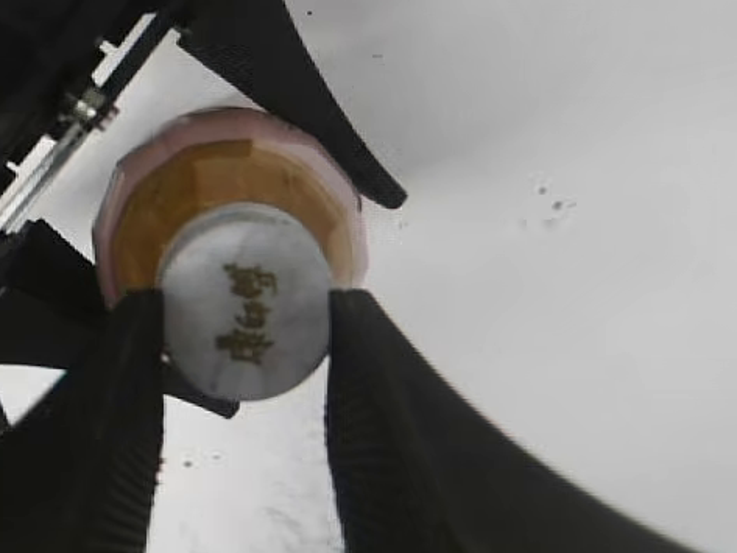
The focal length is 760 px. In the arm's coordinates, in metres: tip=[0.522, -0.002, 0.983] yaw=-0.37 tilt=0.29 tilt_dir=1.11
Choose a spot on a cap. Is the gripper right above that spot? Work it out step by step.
Cap: pixel (246, 301)
Where the gripper would land: (248, 351)
Offset right in the picture ≈ 0.000 m
Offset up in the picture ≈ 0.009 m
Picture right, in the arm's axes = (cos(yaw), sin(yaw)) = (cos(-0.37), sin(-0.37)) = (0.932, -0.362)
Picture up, in the arm's axes = (-sin(yaw), cos(yaw)) = (0.362, 0.932)
Move = offset right × picture right + offset up × picture up = 0.000 × (0.932, -0.362) + 0.009 × (0.362, 0.932) = (0.003, 0.008) m
New position = tip + move = (0.522, -0.002) + (0.003, 0.008) = (0.525, 0.006) m
Length of the move = √(0.003² + 0.008²) = 0.009 m
Lined up (within 0.02 m)? 0.009 < 0.02, so yes
